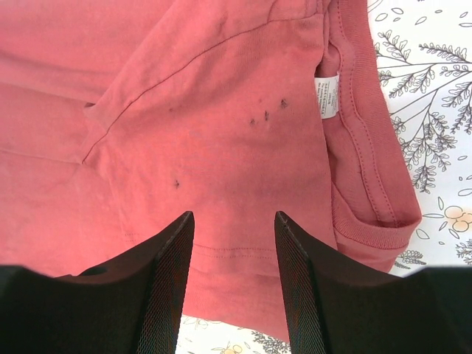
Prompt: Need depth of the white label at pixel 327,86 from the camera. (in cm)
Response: 16.7 centimetres, roughly.

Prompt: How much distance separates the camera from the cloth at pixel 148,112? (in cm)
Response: Roughly 21.1 centimetres from the viewpoint.

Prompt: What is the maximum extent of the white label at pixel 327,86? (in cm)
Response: around 2.5 centimetres

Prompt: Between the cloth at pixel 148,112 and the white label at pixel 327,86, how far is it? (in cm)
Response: roughly 12.5 centimetres

